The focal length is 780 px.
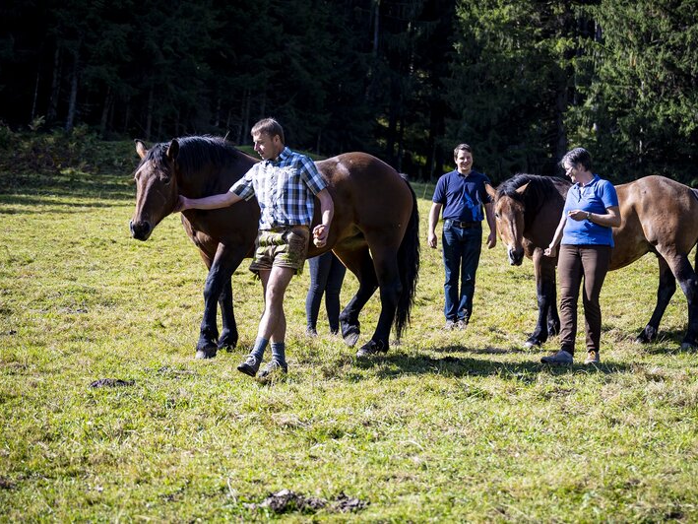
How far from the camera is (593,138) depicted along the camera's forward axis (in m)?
27.3

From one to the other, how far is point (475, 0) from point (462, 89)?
14.4 ft

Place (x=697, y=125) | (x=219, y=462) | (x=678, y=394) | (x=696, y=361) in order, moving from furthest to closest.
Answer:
1. (x=697, y=125)
2. (x=696, y=361)
3. (x=678, y=394)
4. (x=219, y=462)

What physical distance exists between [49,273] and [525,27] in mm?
27024

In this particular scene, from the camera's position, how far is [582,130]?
27.9 metres

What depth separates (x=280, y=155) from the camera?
6.74 metres

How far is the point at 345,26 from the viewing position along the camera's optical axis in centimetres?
4371

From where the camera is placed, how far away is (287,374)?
21.7ft

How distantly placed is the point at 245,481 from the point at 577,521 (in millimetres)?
1777

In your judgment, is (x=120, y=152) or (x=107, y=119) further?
(x=107, y=119)

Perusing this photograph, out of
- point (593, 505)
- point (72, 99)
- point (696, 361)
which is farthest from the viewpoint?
point (72, 99)

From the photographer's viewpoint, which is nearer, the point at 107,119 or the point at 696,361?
the point at 696,361

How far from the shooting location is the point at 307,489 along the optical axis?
13.6 feet

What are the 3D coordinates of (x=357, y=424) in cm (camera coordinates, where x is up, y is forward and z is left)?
(-109, 525, -6)

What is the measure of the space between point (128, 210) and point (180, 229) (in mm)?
2876

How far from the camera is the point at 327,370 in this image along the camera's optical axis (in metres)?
6.82

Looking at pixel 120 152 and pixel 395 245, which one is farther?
pixel 120 152

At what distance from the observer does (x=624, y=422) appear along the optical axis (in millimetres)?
5184

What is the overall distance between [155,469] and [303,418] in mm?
1199

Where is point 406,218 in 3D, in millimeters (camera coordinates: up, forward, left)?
(477, 8447, -623)

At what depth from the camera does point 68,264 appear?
13.0 meters

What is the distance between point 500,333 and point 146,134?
28.0 metres

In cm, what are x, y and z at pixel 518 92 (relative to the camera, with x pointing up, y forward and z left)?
(754, 3416, -752)
